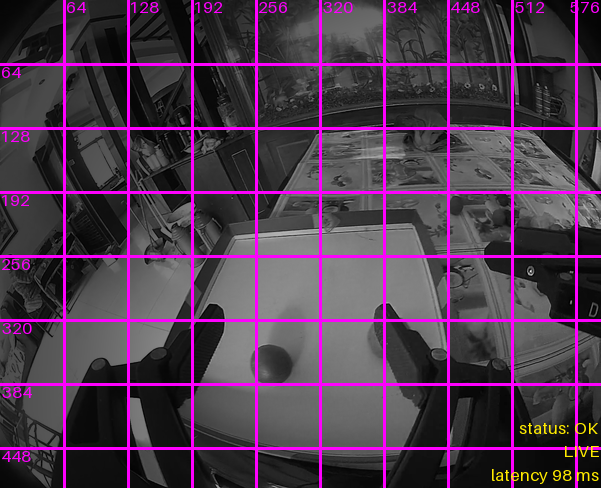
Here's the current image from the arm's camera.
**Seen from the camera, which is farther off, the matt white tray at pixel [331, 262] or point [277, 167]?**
point [277, 167]

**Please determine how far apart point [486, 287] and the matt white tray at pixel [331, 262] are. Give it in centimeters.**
17.7

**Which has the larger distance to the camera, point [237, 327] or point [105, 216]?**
point [105, 216]

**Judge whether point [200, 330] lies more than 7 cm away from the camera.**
Yes.

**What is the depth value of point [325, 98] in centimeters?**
114.7

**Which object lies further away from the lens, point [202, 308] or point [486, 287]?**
point [202, 308]

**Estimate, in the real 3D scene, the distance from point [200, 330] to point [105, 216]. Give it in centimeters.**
362.4

